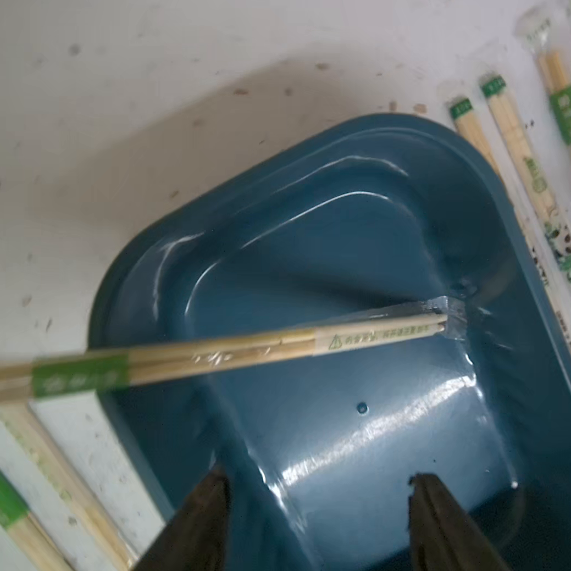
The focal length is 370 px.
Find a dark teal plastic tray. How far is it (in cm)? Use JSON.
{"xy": [372, 220], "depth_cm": 19.2}
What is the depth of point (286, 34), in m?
0.182
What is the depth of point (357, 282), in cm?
19.5
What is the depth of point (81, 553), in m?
0.203
